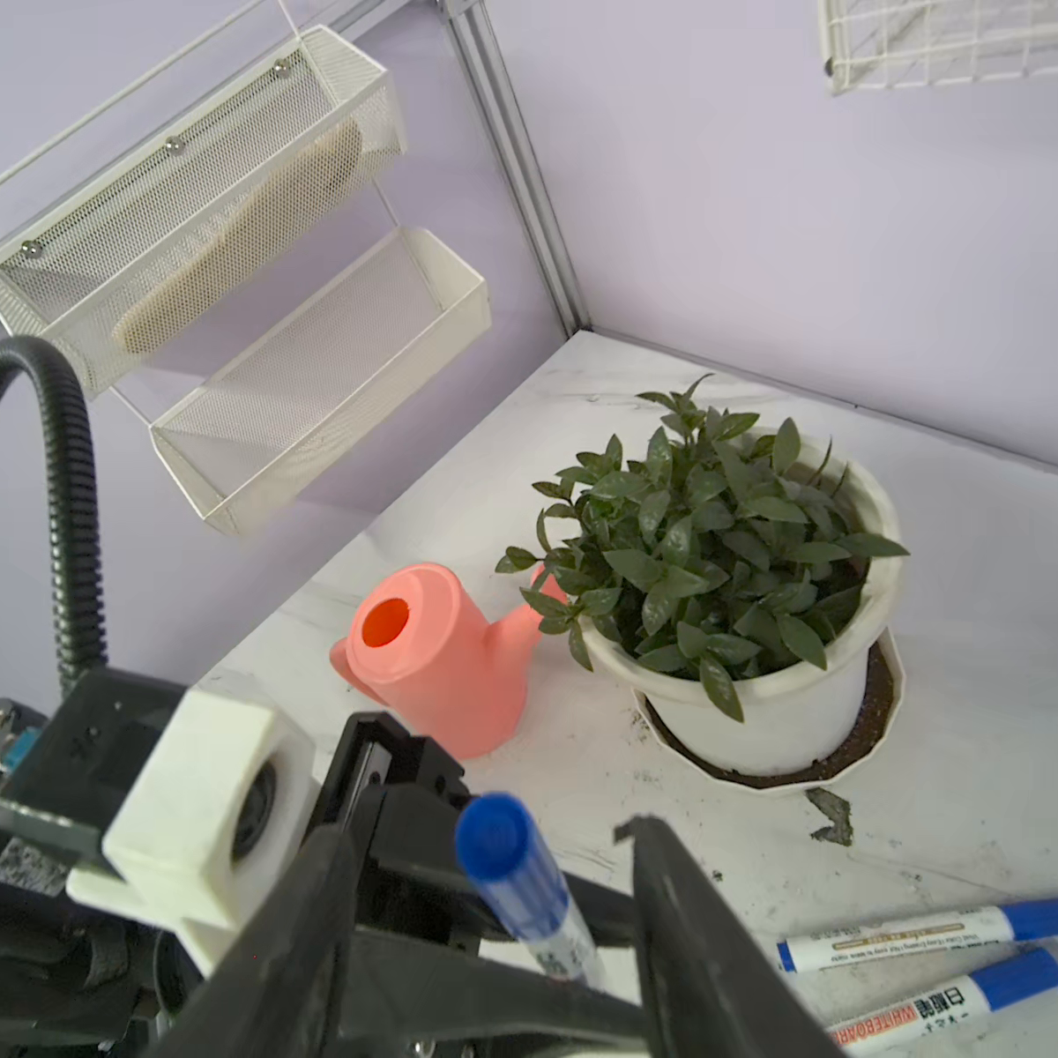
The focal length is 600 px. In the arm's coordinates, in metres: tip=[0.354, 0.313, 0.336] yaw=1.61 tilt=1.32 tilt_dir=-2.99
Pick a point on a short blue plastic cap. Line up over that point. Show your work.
Short blue plastic cap: at (495, 828)
Where the gripper would land: (511, 882)
Error right in the image ≈ -0.001 m
Error up in the image ≈ 0.007 m
Image right, in the arm's axes = (cos(yaw), sin(yaw)) = (cos(1.61), sin(1.61)) = (-0.039, 0.999)
Image up, in the arm's axes = (-sin(yaw), cos(yaw)) = (-0.999, -0.039)
Move = error right × image right + error up × image up = -0.001 × (-0.039, 0.999) + 0.007 × (-0.999, -0.039) = (-0.007, -0.001) m
New position = tip + move = (0.354, 0.313) + (-0.007, -0.001) = (0.347, 0.312) m
Distance to move = √((-0.007)² + (-0.001)²) = 0.007 m
Lined up before moving (within 0.02 m)? 0.007 < 0.02, so yes
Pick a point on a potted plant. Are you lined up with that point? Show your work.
Potted plant: at (725, 570)
Where the gripper would land: (511, 882)
Error right in the image ≈ 0.063 m
Error up in the image ≈ 0.162 m
Image right, in the arm's axes = (cos(yaw), sin(yaw)) = (cos(1.61), sin(1.61)) = (-0.039, 0.999)
Image up, in the arm's axes = (-sin(yaw), cos(yaw)) = (-0.999, -0.039)
Move = error right × image right + error up × image up = 0.063 × (-0.039, 0.999) + 0.162 × (-0.999, -0.039) = (-0.164, 0.057) m
New position = tip + move = (0.354, 0.313) + (-0.164, 0.057) = (0.190, 0.370) m
Distance to move = √((-0.164)² + 0.057²) = 0.174 m
Lined up (within 0.02 m)? 0.174 ≥ 0.02, so no
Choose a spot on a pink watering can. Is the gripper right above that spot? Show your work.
Pink watering can: at (443, 666)
Where the gripper would land: (511, 882)
Error right in the image ≈ -0.120 m
Error up in the image ≈ 0.193 m
Image right, in the arm's axes = (cos(yaw), sin(yaw)) = (cos(1.61), sin(1.61)) = (-0.039, 0.999)
Image up, in the arm's axes = (-sin(yaw), cos(yaw)) = (-0.999, -0.039)
Move = error right × image right + error up × image up = -0.120 × (-0.039, 0.999) + 0.193 × (-0.999, -0.039) = (-0.188, -0.127) m
New position = tip + move = (0.354, 0.313) + (-0.188, -0.127) = (0.166, 0.186) m
Distance to move = √((-0.188)² + (-0.127)²) = 0.227 m
Lined up (within 0.02 m)? 0.227 ≥ 0.02, so no
